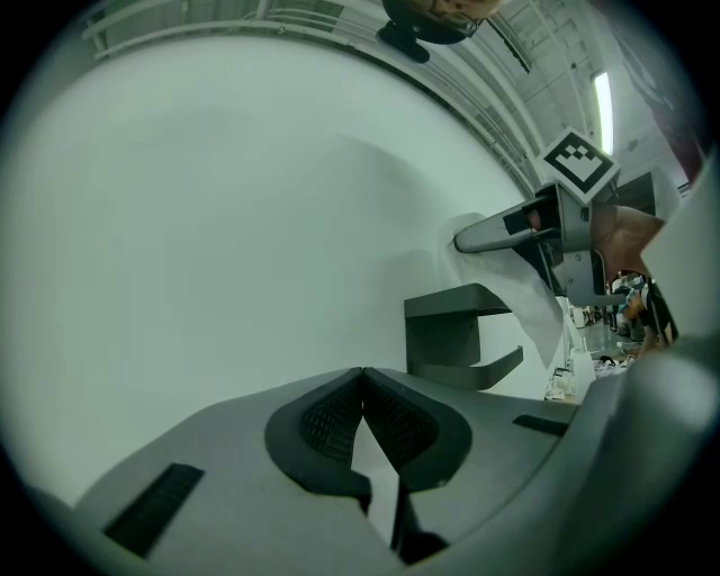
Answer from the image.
1. What is the distance between the camera and the point at <367, 224>, in millimetres?
199 millimetres, roughly.
2. depth check: the point at <254, 237> beyond the point at <434, 134>? Reply YES or NO.
NO.
3. Checking: how far is the point at <397, 280> from my camera right now, in millimetres?
Around 201 millimetres.
4. How much distance separates the camera from the point at <248, 322>, in millimetres?
It's about 126 millimetres away.
5. The point at <408, 401> and the point at <379, 273>: which of them is farther from the lens?
The point at <379, 273> sits farther back.
6. How far off is the point at <379, 273> from the point at <434, 134>, in millimetres?
Close to 562 millimetres.
